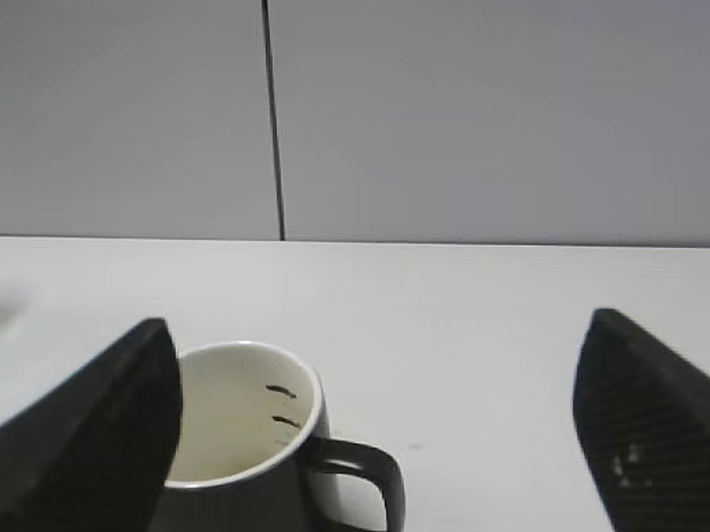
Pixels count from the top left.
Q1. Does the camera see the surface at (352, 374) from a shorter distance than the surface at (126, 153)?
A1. Yep.

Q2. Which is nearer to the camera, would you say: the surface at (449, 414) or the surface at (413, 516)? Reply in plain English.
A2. That's the surface at (413, 516).

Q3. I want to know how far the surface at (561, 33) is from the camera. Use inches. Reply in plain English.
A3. Depth: 18.5 inches.

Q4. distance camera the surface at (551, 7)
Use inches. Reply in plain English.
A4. Estimated at 18.2 inches.

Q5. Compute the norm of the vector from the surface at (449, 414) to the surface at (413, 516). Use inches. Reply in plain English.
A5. It comes to 2.6 inches.

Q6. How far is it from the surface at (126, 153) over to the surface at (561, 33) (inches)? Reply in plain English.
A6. About 13.5 inches apart.

